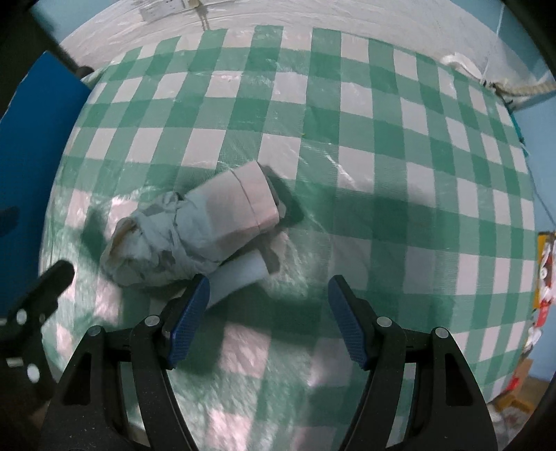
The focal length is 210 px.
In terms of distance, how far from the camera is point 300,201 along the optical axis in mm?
144

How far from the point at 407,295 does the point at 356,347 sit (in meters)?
0.087

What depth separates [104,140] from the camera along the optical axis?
153mm

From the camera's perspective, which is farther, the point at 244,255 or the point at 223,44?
the point at 223,44

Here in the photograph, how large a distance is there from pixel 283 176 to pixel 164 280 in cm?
10.5

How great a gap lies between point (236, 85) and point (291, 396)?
25.0 centimetres

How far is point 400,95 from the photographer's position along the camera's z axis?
0.147 meters

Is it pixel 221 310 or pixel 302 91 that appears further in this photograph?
pixel 302 91

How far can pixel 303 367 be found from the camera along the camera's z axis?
0.383ft

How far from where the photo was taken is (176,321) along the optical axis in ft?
0.239

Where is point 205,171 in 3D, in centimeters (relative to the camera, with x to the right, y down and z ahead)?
(-4.7, -3.9, 15.0)

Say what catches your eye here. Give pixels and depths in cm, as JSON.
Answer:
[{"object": "green checked tablecloth", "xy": [348, 115], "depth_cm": 15.0}]

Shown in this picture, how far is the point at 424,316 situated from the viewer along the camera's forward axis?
0.120m

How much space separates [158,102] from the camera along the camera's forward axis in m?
0.161

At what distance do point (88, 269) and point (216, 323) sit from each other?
0.125m

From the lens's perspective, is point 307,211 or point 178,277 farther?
point 307,211

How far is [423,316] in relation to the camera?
120 millimetres

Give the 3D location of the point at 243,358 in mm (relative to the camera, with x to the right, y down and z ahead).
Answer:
(-17, 88, 121)
